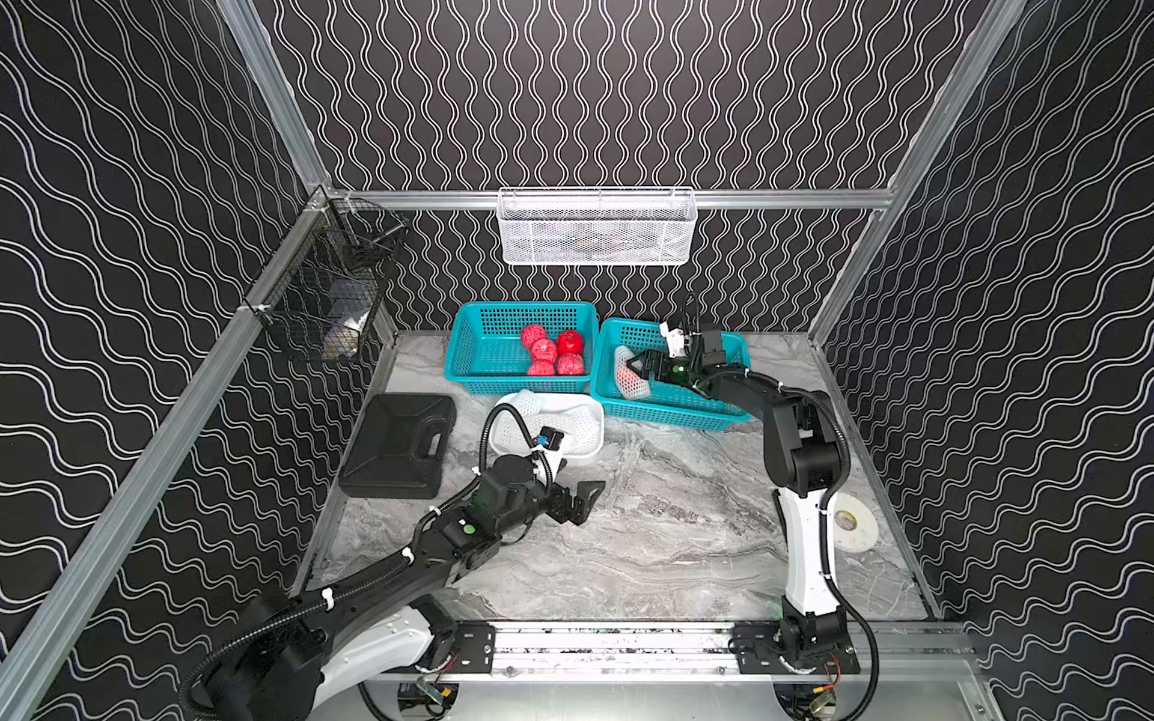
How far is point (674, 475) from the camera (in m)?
0.970
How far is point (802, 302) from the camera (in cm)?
118.3
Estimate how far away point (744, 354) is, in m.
1.061
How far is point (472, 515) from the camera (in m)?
0.646
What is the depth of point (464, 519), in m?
0.625
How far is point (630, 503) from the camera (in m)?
0.930
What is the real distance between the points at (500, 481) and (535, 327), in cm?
61.9
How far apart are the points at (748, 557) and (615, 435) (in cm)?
36.6
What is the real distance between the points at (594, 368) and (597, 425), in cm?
12.8
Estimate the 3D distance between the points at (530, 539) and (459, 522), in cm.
30.0
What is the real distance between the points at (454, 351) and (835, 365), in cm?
98.9
